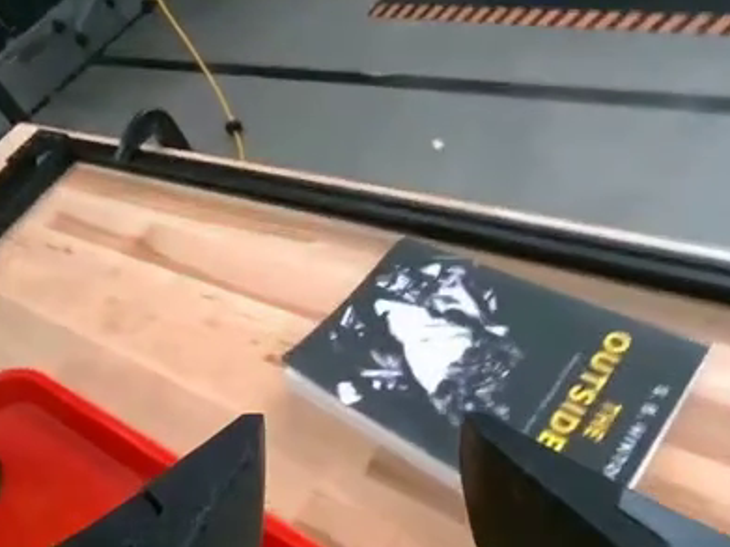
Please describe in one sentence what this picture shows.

A dark-covered paperback book lies on a light wooden work surface beside a red tray, with the two dark fingers of a gripper visible in the foreground.

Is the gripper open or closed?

The gripper is open.

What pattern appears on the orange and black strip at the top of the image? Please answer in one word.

Stripes

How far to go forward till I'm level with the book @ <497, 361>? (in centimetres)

approx. 23.9 cm

